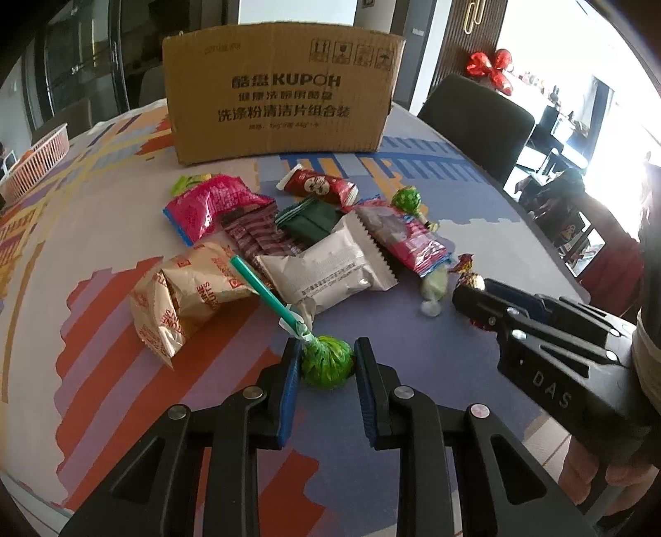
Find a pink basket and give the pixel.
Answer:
[32, 160]

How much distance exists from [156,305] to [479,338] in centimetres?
18.9

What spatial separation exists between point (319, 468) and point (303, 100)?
28.0cm

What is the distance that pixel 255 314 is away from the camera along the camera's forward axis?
0.141m

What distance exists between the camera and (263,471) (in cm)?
9.2

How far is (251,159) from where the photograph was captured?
238 millimetres

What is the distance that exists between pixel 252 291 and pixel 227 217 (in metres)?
0.084

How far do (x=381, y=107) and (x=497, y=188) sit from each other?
0.195 metres

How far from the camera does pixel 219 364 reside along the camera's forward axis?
0.121 metres

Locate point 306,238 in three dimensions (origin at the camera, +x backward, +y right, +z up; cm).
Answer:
(-15.8, -1.3, 2.6)

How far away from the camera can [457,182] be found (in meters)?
0.265

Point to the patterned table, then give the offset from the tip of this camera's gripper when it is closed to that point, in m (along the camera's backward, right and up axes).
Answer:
[413,350], offset (-0.006, 0.050, -0.006)

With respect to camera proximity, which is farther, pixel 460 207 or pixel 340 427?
pixel 460 207

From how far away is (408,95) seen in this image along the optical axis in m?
2.489

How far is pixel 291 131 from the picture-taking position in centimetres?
22.5

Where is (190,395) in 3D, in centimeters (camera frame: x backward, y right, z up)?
(-10.9, -7.1, -6.0)

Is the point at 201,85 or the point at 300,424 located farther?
the point at 201,85

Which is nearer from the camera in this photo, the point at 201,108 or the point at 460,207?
the point at 201,108

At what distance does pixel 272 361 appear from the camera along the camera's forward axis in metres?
0.127

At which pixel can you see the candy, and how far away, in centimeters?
[471,281], 14.7 centimeters

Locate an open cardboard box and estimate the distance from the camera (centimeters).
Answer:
(281, 91), 18.4 centimeters

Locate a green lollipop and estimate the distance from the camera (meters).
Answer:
(328, 366), 0.103 meters
